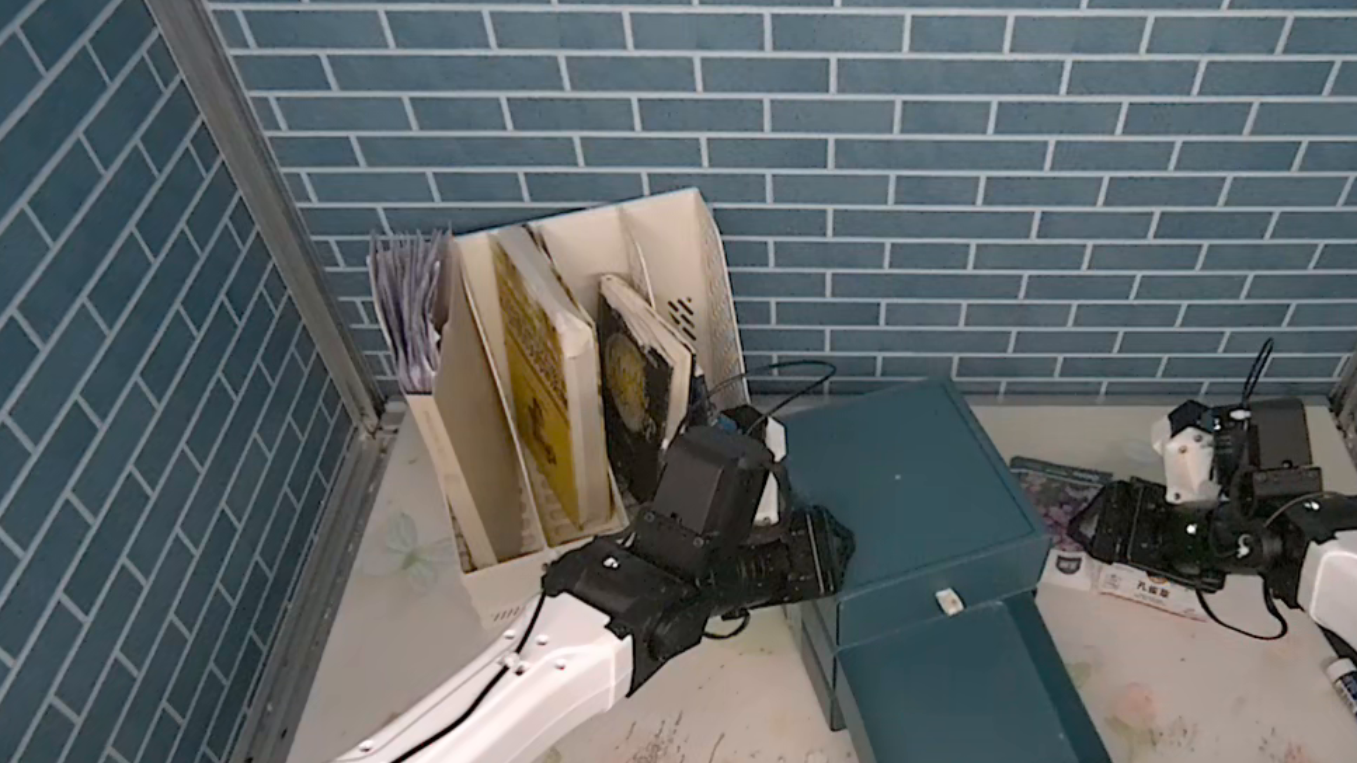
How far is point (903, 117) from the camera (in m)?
0.993
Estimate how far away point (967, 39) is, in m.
0.933
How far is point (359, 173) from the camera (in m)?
1.035
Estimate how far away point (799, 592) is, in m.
0.736
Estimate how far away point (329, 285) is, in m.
1.125
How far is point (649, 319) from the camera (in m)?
1.010
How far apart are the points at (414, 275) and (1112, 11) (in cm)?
66.0
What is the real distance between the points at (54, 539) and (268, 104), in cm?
45.9
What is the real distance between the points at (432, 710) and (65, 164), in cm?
58.0
